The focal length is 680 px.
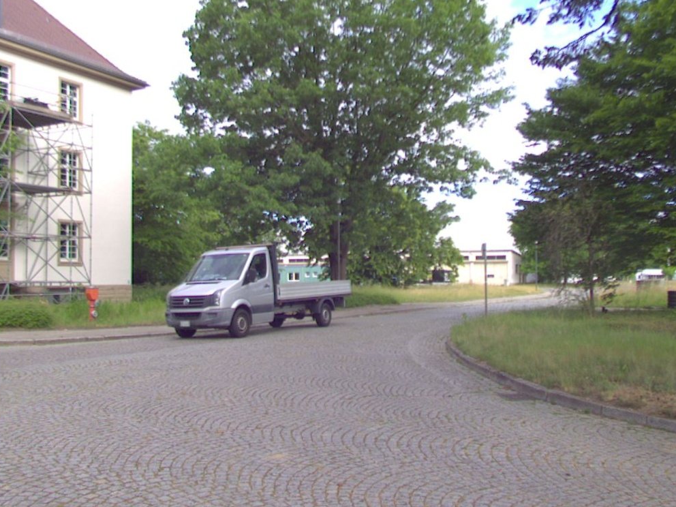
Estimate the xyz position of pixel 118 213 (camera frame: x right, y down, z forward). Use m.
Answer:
(-11.93, -2.12, 36.59)

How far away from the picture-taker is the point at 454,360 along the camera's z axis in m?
14.4

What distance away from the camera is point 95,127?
3532cm

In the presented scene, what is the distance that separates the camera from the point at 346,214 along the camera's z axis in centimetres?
3372

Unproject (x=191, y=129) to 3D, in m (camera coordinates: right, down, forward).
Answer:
(-7.90, -6.47, 36.28)

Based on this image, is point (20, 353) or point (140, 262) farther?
point (140, 262)

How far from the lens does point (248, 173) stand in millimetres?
28580

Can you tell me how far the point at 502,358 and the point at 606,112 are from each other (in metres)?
11.5

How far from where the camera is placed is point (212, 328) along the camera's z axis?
16490 millimetres

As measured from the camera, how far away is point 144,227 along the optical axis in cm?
5237

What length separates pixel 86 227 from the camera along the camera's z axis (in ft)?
114

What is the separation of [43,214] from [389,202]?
1808cm

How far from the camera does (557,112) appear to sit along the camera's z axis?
23.6 m

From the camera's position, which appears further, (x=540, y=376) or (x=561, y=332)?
(x=561, y=332)

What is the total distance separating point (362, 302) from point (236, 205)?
337 inches

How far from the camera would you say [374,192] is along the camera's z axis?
33195 millimetres

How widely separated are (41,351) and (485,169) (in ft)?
75.9

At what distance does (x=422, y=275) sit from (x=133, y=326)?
42865mm

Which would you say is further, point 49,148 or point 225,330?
point 49,148

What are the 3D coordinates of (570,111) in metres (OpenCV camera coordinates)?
(7.84, -4.64, 23.19)

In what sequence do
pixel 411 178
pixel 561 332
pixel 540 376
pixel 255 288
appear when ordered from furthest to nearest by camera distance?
1. pixel 411 178
2. pixel 255 288
3. pixel 561 332
4. pixel 540 376

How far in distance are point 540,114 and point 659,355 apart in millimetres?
15263

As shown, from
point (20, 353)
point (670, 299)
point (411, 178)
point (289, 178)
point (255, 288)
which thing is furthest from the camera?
point (411, 178)
